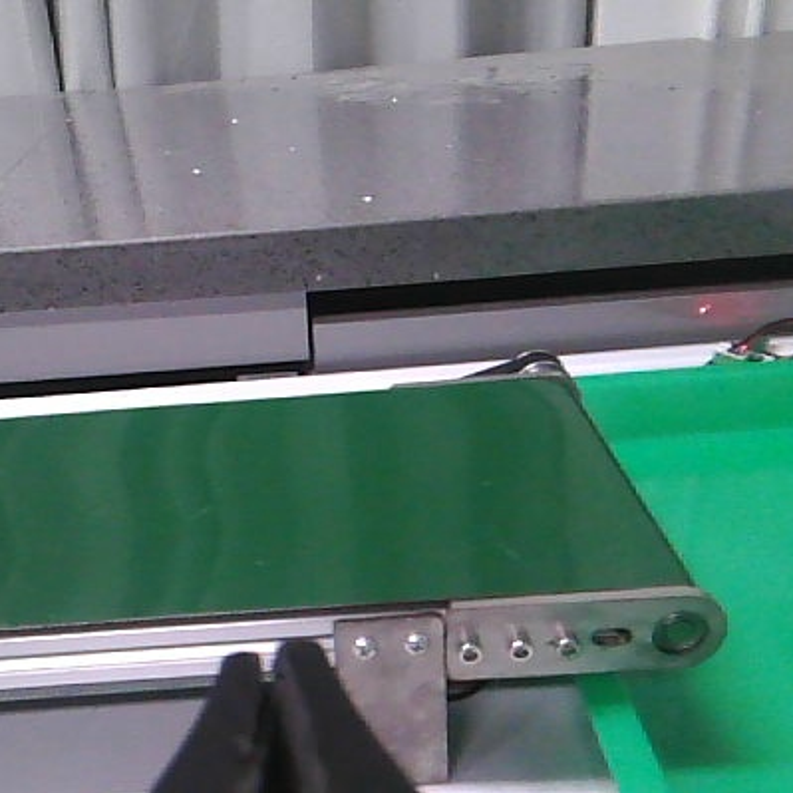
Is it more than 60 cm in a straight line from the gripper's fingertips to the green conveyor belt at [472, 487]? Write 1 for yes and 0 for no. -> 0
Down or up: in the picture, where is the green conveyor belt at [472, 487] compared with the green plastic tray at [758, 764]? -> Up
Taking the green conveyor belt at [472, 487] as the fixed target, in which direction, right or left, must the green plastic tray at [758, 764] travel within the frame? -> Left
Can you tell me whether moving the gripper 29 cm forward would leave its fingertips short of the green plastic tray at [758, 764]? Write 1 for yes and 0 for no. -> 0
